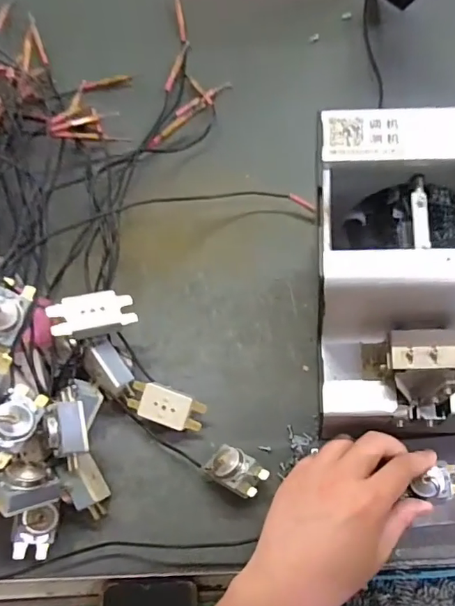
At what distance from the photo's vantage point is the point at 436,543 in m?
0.327

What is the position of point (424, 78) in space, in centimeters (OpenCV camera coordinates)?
(19.9, -20.8, 52.7)

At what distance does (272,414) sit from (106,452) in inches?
5.45

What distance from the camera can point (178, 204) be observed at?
0.500 metres

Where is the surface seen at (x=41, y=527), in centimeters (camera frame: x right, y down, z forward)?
(-13.7, 17.1, 36.0)

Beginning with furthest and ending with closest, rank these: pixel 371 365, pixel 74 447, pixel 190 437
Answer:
pixel 190 437, pixel 74 447, pixel 371 365

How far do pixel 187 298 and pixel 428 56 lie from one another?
13.95 inches

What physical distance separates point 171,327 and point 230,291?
0.061 metres

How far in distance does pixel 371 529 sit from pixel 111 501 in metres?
0.211

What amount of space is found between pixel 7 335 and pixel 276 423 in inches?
8.09

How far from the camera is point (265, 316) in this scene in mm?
435

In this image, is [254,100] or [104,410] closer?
[104,410]

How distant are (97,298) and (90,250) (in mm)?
68

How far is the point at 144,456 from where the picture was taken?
396mm

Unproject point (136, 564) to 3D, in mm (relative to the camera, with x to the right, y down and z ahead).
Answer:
(-70, 206, 359)

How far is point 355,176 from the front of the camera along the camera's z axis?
0.333 m

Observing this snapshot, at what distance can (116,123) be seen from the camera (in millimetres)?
530

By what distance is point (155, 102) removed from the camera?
0.546 metres

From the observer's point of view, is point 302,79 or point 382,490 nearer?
point 382,490

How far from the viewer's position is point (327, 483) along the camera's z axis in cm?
29.2

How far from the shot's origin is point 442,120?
1.050 feet

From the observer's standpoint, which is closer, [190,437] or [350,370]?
[350,370]

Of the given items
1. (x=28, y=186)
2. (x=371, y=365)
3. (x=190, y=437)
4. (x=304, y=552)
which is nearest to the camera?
(x=304, y=552)
